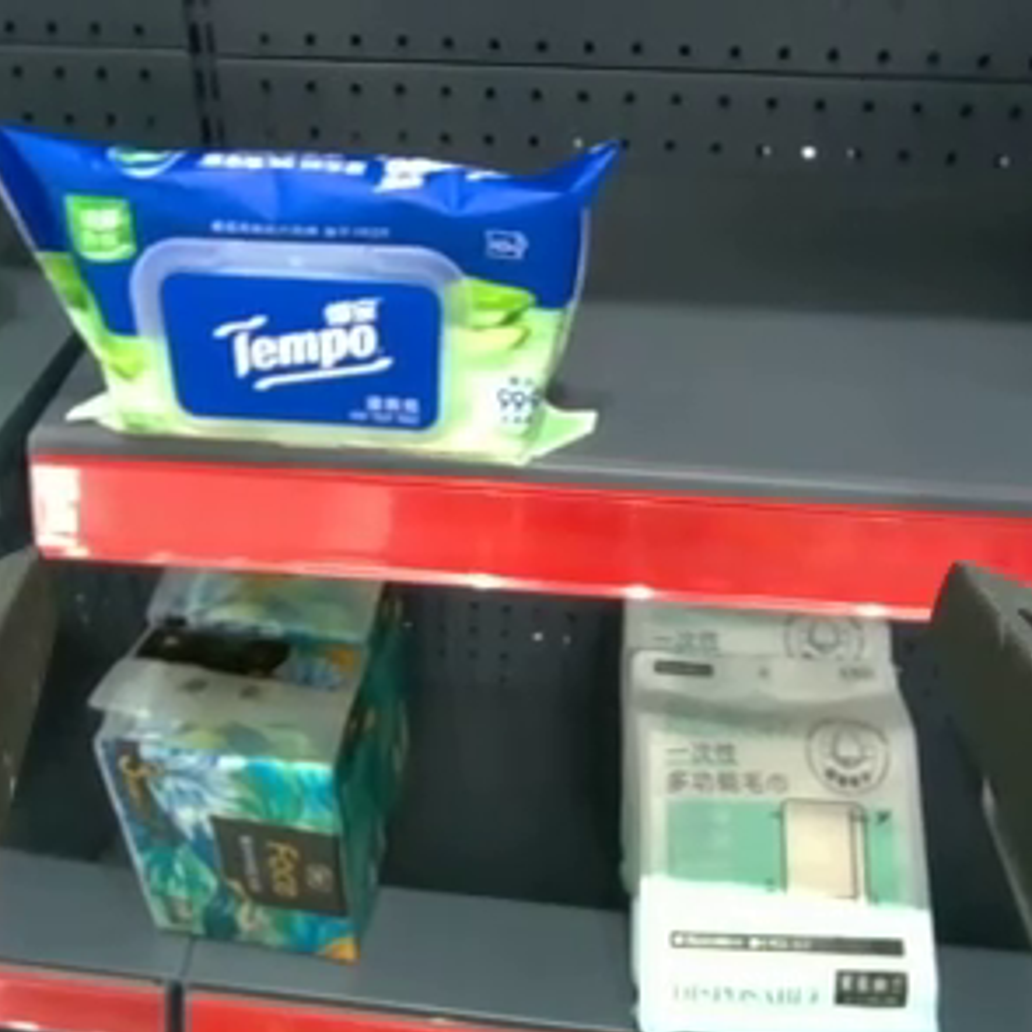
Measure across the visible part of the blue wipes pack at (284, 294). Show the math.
True span: about 18.0 cm
Opposite edges: (52, 286), (570, 305)
Span in pixels = sqrt((570 - 52)^2 + (305 - 286)^2) = 518 px
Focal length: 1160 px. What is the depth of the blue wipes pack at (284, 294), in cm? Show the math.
Depth = focal length * true span / span in pixels = 1160 * 18.0 / 518 = 40.3 cm
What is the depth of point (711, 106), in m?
0.596
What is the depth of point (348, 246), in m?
0.371
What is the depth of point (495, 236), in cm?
36.5
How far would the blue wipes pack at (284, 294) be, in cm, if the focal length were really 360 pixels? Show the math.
Depth = focal length * true span / span in pixels = 360 * 18.0 / 518 = 12.5 cm
